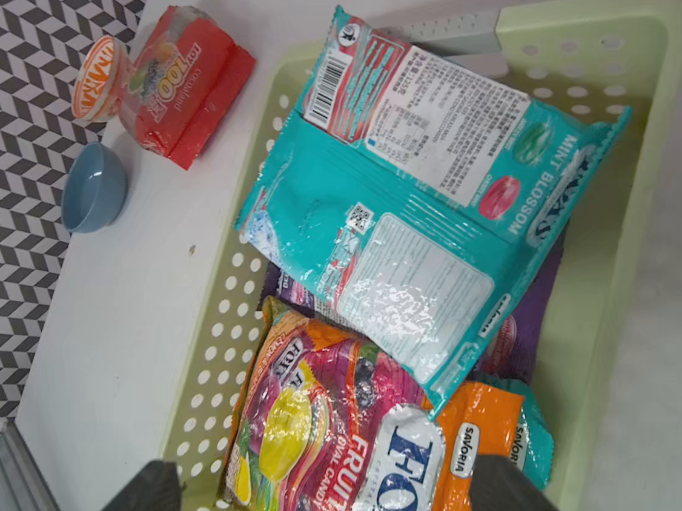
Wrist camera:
What's the forward offset of the red bag located at (191, 94) from the fingertips along the tool axis (centimeters)?

Approximately 36.6 cm.

Need to align with the red bag located at (191, 94): what's my horizontal and vertical correction (centimeters)?

Left: 11.4 cm / up: 2.7 cm.

